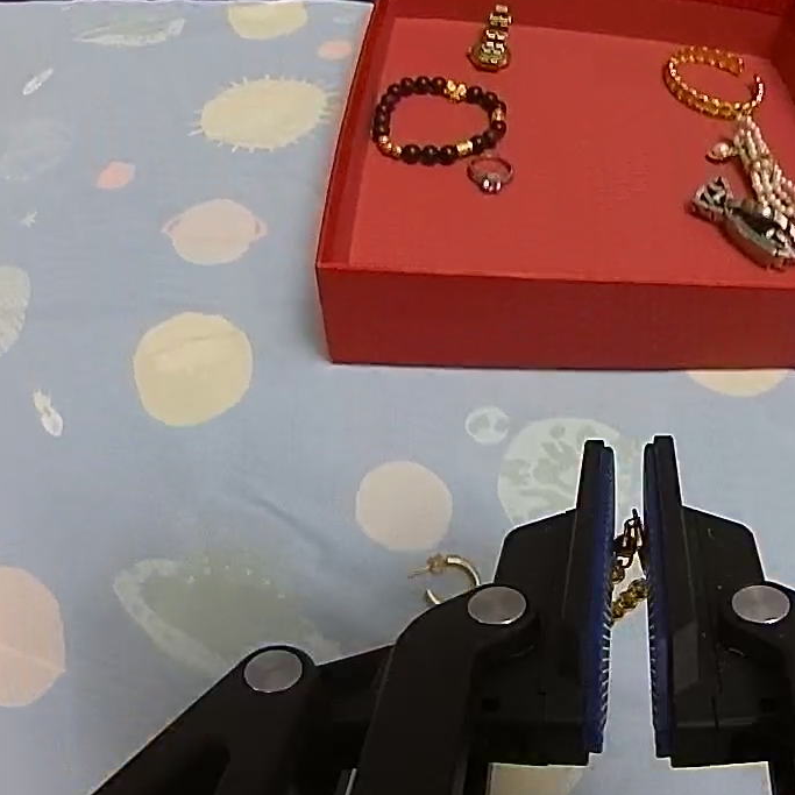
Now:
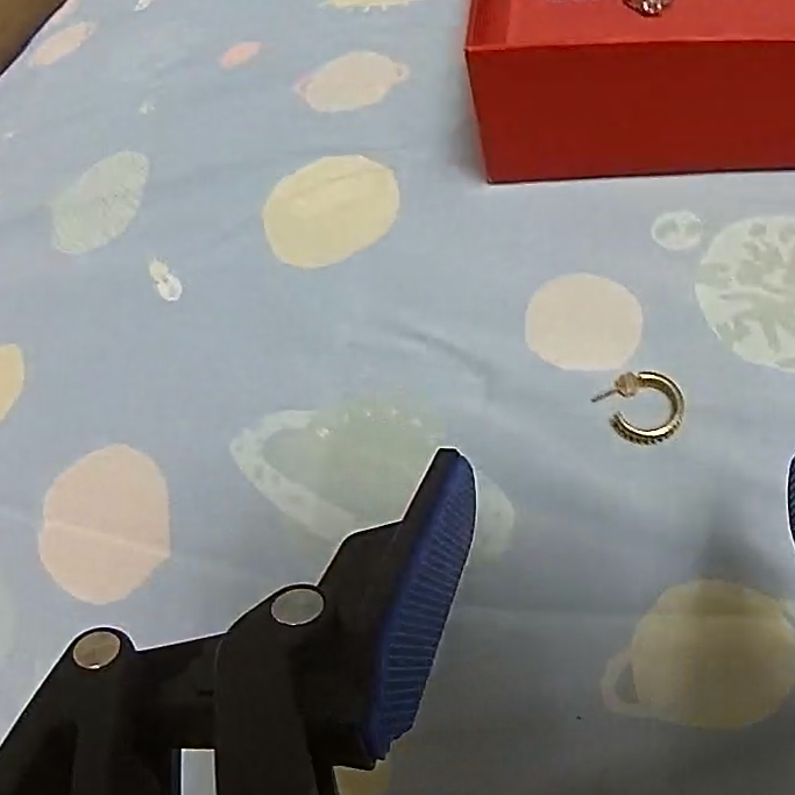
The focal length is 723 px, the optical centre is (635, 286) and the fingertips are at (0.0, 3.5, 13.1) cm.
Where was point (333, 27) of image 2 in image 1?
[203, 162]
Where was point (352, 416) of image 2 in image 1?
[213, 570]
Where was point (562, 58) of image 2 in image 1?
[398, 279]
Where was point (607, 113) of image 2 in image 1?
[432, 325]
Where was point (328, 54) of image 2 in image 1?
[196, 195]
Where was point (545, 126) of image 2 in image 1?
[379, 329]
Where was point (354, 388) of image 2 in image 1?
[213, 545]
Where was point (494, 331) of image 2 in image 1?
[329, 507]
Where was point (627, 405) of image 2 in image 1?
[436, 583]
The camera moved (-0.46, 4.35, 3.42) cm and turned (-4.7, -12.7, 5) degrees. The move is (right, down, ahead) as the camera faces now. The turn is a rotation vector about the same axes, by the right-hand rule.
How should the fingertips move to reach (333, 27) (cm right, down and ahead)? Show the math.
Same point in image 1: (203, 162)
Lens distortion: too large to triangulate
Estimated depth ≈ 26.6 cm
Right of the camera ≈ -12.4 cm
Down from the camera ≈ -10.7 cm
Offset = (right, down, depth) - fingertips = (-12.4, -10.7, 26.6) - (0.0, 3.5, 13.1) = (-12.4, -14.2, 13.5) cm
If I closed now, would that point be between the fingertips? no
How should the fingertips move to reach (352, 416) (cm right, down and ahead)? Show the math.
Same point in image 1: (213, 570)
Lens distortion: too large to triangulate
Estimated depth ≈ 16.6 cm
Right of the camera ≈ -7.0 cm
Down from the camera ≈ 3.2 cm
Offset = (right, down, depth) - fingertips = (-7.0, 3.2, 16.6) - (0.0, 3.5, 13.1) = (-7.0, -0.3, 3.5) cm
If I closed now, would that point be between the fingertips? no
